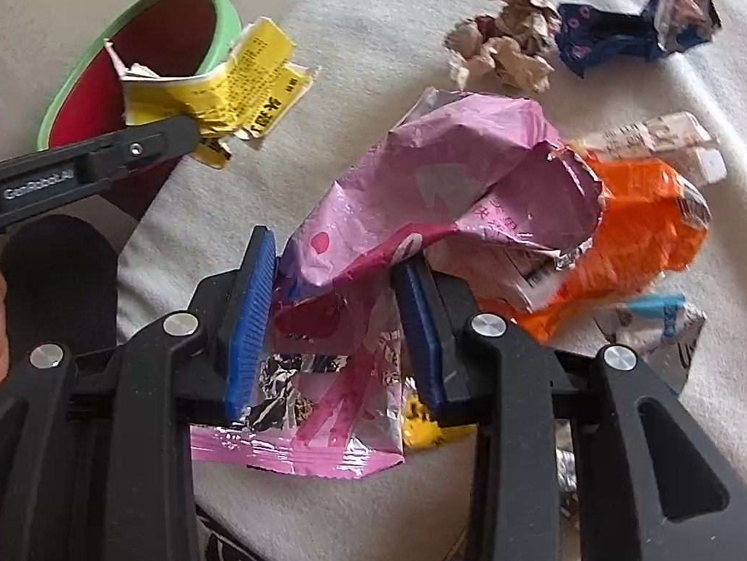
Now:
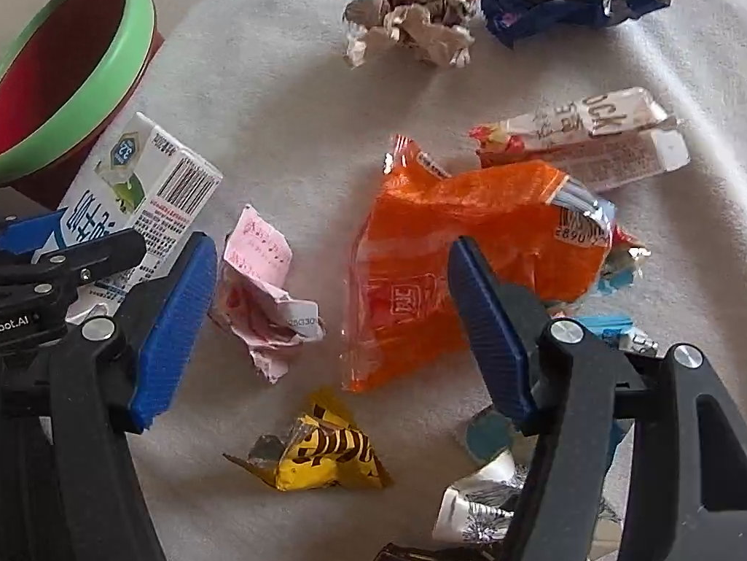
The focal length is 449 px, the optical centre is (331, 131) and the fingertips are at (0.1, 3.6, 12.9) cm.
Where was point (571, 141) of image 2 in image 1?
[635, 155]
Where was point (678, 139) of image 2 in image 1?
[717, 156]
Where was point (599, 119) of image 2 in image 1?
[657, 138]
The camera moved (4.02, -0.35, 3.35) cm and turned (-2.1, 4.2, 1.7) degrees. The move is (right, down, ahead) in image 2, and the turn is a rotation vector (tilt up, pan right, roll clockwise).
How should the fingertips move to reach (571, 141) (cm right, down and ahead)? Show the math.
In image 1: (635, 155)
Lens distortion: too large to triangulate
Depth ≈ 17.0 cm
Right of the camera ≈ 10.1 cm
Down from the camera ≈ 0.4 cm
Offset = (right, down, depth) - fingertips = (10.1, 0.4, 17.0) - (0.1, 3.6, 12.9) = (10.0, -3.2, 4.1) cm
Between the fingers? no
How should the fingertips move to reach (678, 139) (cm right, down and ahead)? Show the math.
In image 1: (717, 156)
Lens distortion: too large to triangulate
Depth ≈ 16.5 cm
Right of the camera ≈ 16.4 cm
Down from the camera ≈ 0.4 cm
Offset = (right, down, depth) - fingertips = (16.4, 0.4, 16.5) - (0.1, 3.6, 12.9) = (16.3, -3.2, 3.6) cm
Between the fingers? no
